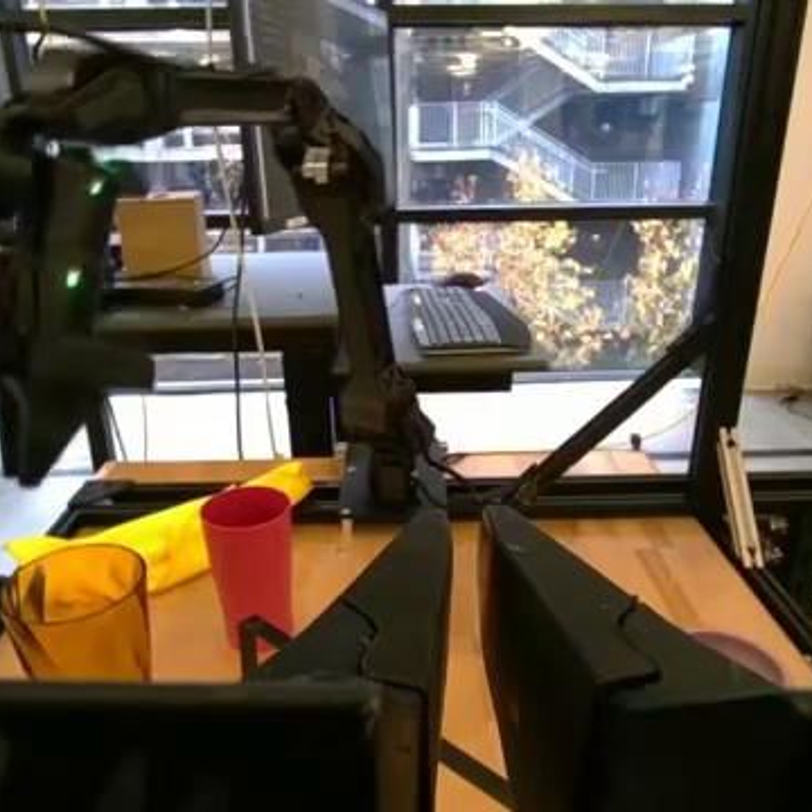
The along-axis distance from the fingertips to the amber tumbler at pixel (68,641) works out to 28 centimetres.
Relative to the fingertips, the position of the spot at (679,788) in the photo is lower.
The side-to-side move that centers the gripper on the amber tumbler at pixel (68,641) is 22 centimetres left.
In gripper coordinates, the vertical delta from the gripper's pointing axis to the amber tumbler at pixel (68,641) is 23 centimetres down.
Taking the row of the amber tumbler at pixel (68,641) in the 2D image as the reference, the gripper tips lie above it.
